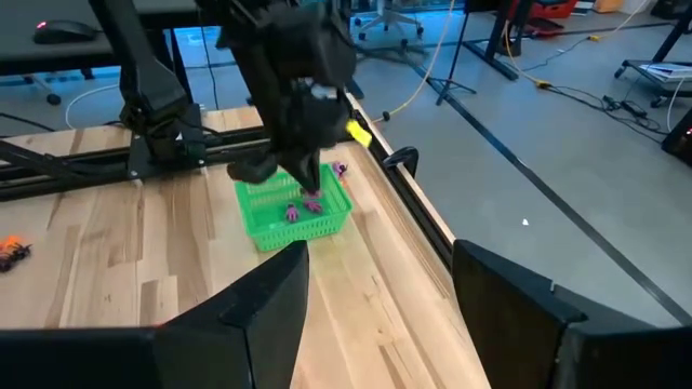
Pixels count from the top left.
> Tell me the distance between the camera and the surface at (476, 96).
I'd say 2.67 m.
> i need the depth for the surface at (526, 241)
About 1.68 m from the camera.
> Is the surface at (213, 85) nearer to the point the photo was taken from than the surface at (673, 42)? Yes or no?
Yes.
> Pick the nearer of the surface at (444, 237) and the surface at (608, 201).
Closer: the surface at (444, 237)
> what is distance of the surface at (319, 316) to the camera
I'd say 0.45 m.
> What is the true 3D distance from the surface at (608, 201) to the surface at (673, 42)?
I get 2.18 m.
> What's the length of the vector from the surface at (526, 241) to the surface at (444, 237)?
About 1.35 m, straight-line.
